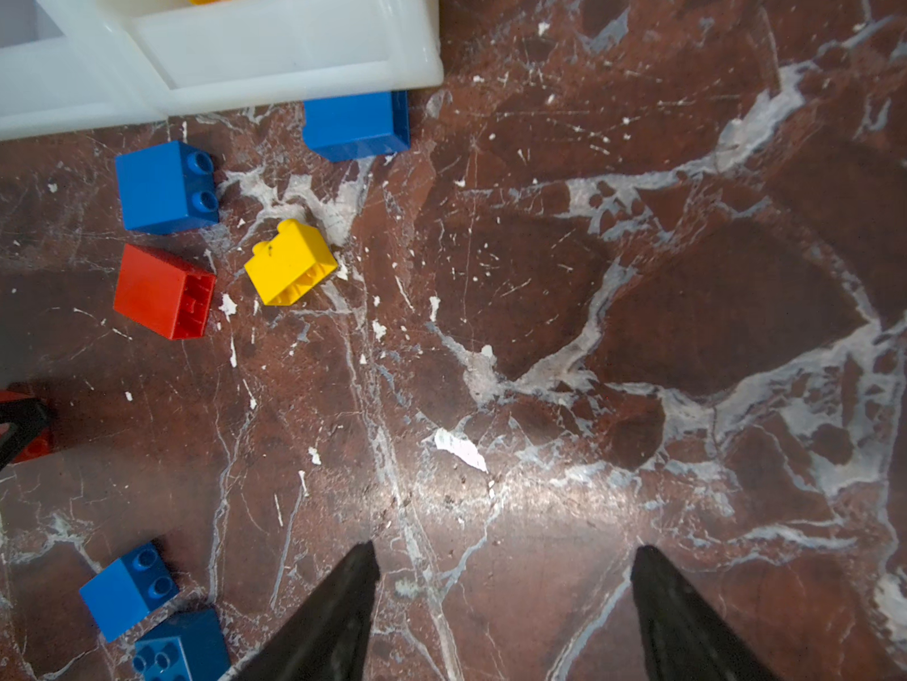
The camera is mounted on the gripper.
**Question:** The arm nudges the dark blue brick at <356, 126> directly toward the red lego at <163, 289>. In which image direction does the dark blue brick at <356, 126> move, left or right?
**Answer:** Left

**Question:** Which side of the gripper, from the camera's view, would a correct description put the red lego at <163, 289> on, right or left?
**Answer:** Left

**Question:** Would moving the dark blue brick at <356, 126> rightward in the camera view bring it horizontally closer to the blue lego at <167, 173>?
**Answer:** No

